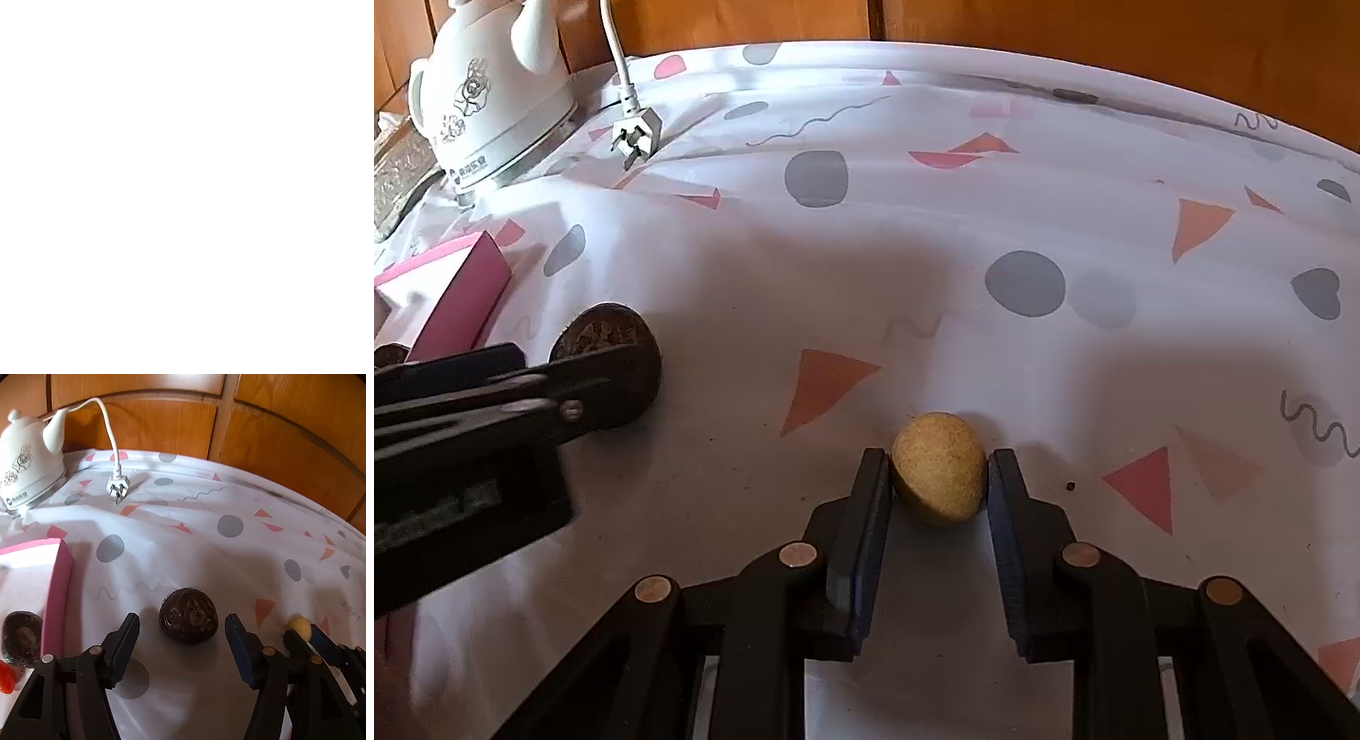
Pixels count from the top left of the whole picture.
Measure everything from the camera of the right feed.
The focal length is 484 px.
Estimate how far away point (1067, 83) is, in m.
0.278
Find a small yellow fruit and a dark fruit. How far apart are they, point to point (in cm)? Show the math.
Small yellow fruit: pixel (939, 466), depth ~ 10.9 cm
Dark fruit: pixel (608, 336), depth ~ 12.9 cm
Gap across the image ~ 11.0 cm
Depth gap = 12.9 - 10.9 = 2.0 cm
Distance = sqrt(gap across the image**2 + depth gap**2) = sqrt(11.0**2 + 2.0**2) = 11.2 cm
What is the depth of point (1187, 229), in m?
0.174
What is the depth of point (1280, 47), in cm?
22.1
